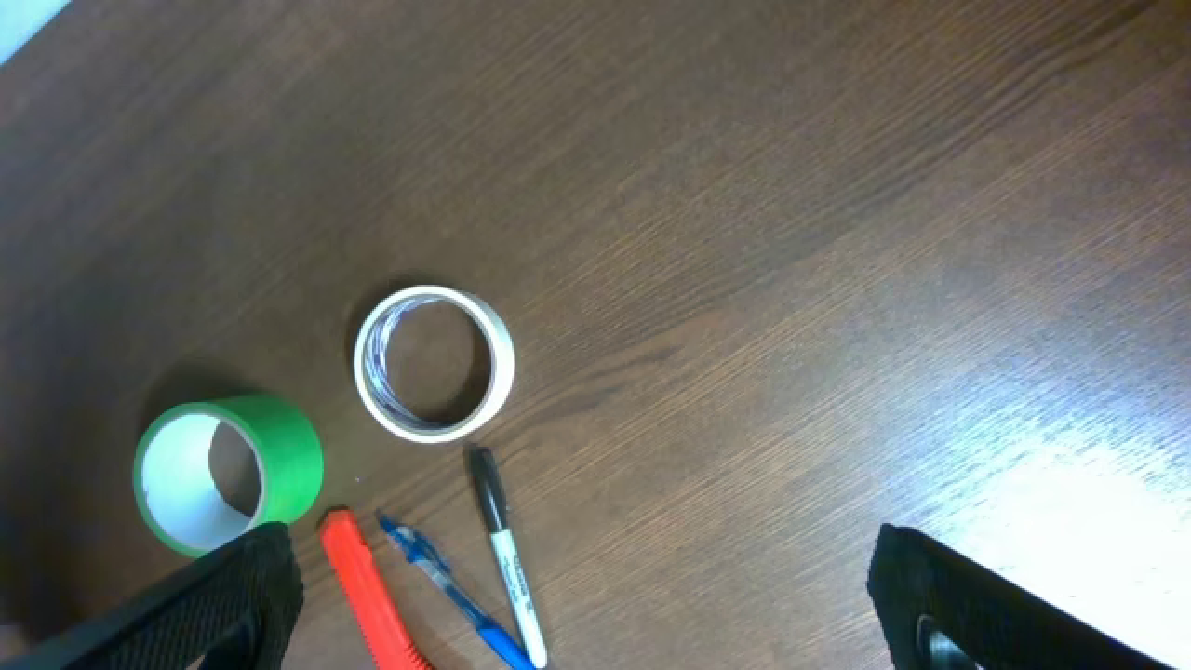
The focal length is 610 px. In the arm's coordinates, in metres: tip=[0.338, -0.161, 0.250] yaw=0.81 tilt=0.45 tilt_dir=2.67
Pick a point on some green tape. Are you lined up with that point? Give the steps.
Green tape: pixel (188, 512)
Spot straight below the gripper: (652, 392)
Error right in the image ≈ -0.278 m
Error up in the image ≈ -0.077 m
Image right, in the arm's axes = (cos(yaw), sin(yaw)) = (cos(0.81), sin(0.81)) = (0.689, 0.724)
Image up, in the arm's axes = (-sin(yaw), cos(yaw)) = (-0.724, 0.689)
Move = error right × image right + error up × image up = -0.278 × (0.689, 0.724) + (-0.077) × (-0.724, 0.689) = (-0.136, -0.254) m
Goal = tip + move = (0.338, -0.161) + (-0.136, -0.254) = (0.202, -0.415) m
Distance to move = √((-0.136)² + (-0.254)²) = 0.288 m
Lined up (within 0.02 m)? 0.288 ≥ 0.02, so no
